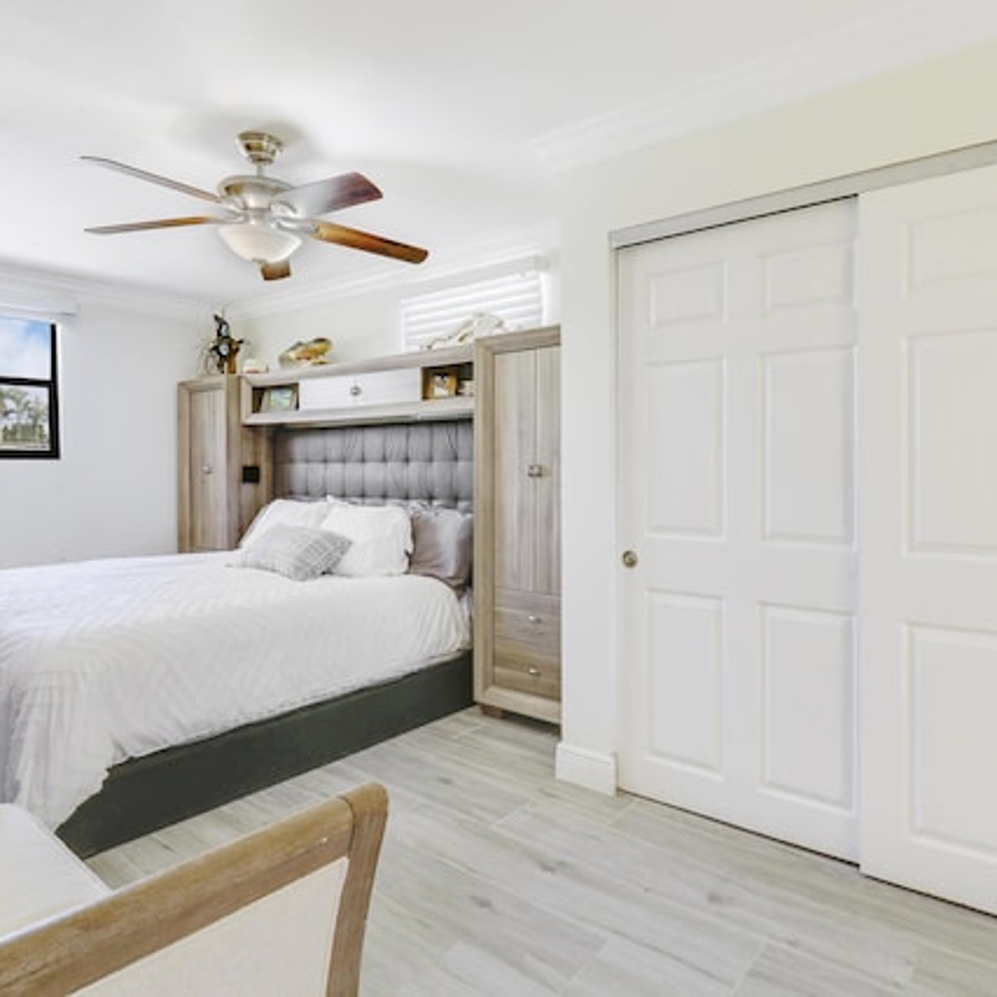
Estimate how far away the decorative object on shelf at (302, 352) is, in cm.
474.2
